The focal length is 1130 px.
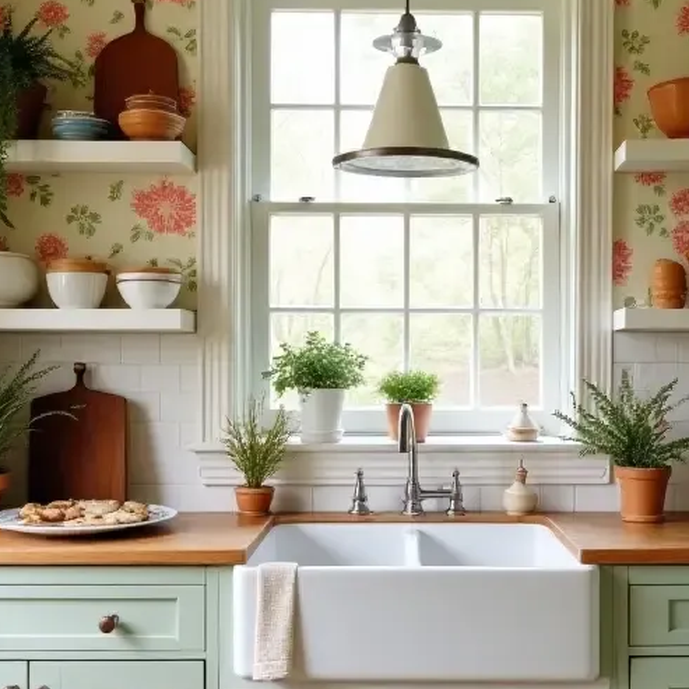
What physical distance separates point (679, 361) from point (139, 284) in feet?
4.86

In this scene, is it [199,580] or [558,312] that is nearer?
[199,580]

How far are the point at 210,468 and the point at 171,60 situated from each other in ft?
3.67

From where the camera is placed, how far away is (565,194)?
3236 millimetres

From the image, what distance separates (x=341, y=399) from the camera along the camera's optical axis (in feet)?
10.3

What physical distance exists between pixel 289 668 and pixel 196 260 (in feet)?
4.06

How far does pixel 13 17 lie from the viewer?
319cm

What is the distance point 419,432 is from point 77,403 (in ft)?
3.07

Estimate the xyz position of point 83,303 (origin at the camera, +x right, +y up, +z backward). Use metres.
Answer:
(-0.68, 0.10, -3.01)

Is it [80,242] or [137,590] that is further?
[80,242]

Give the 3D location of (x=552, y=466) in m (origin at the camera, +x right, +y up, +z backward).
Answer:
(0.57, -0.34, -3.08)

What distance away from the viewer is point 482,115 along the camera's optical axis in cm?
330

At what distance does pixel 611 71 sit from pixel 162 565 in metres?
1.79

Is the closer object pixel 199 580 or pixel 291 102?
pixel 199 580

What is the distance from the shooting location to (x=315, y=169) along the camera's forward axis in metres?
3.31

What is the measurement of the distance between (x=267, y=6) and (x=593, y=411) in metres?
1.48

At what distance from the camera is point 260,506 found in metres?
2.99

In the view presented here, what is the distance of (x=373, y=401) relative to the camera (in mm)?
3271

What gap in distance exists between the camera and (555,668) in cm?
236

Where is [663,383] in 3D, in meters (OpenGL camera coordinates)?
(0.89, -0.11, -3.12)

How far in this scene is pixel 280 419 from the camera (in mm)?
3058
